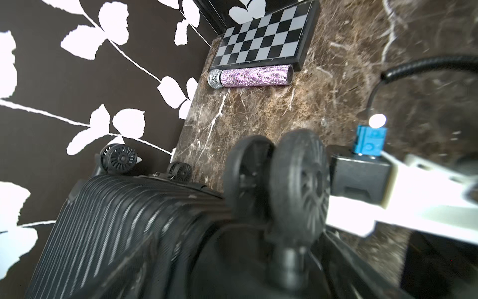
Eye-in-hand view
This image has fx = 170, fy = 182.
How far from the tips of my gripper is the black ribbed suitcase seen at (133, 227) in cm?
11.5 cm.
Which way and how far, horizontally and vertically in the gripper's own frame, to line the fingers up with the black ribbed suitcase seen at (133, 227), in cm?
Left by 9.6 cm, then down by 4.6 cm.
